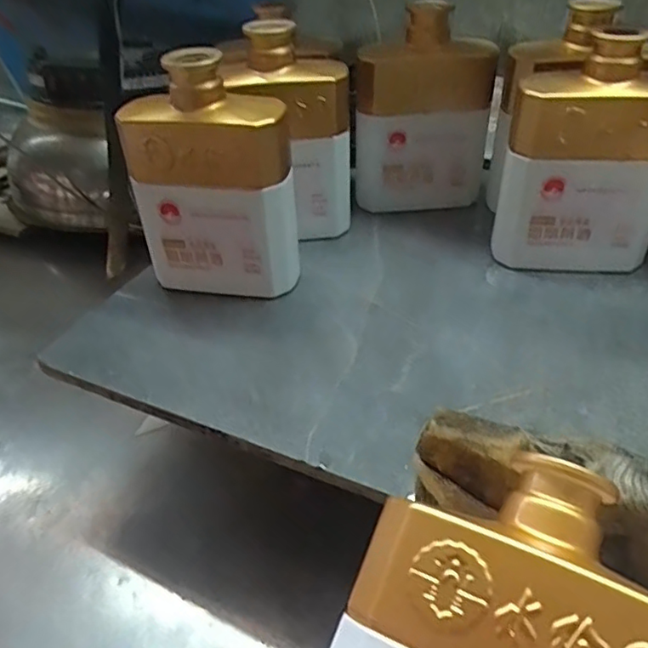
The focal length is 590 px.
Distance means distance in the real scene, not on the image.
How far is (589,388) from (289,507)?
255 millimetres

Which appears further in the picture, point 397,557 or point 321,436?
point 321,436

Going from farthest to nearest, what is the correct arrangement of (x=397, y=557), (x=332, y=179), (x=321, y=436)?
1. (x=332, y=179)
2. (x=321, y=436)
3. (x=397, y=557)

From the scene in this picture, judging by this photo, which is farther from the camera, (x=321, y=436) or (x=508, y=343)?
(x=508, y=343)

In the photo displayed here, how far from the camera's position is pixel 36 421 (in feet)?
1.676

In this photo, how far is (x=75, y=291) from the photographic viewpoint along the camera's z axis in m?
0.709

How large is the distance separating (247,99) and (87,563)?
34.3 centimetres

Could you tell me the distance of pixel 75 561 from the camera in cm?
42.6

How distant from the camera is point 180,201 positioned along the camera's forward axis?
1.290 feet

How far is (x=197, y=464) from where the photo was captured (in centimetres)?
46.9

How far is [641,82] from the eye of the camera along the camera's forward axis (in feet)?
1.240

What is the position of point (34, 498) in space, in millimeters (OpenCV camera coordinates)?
(-228, 138, 464)

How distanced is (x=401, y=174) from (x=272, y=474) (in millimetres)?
277

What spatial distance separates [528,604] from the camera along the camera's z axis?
187 mm

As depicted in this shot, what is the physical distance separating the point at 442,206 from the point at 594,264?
0.474ft

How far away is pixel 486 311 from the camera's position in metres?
0.423

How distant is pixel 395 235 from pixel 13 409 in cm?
36.9

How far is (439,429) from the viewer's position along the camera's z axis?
0.247 metres

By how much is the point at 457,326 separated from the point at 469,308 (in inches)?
0.91

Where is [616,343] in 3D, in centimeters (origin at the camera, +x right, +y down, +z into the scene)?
(19.6, 1.3, 39.5)

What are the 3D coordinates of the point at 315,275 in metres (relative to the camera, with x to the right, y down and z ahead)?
(-0.007, -0.038, 0.470)

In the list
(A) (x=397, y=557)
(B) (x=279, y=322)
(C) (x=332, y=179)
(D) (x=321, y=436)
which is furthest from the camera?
(C) (x=332, y=179)

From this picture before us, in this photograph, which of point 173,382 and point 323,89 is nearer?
point 173,382
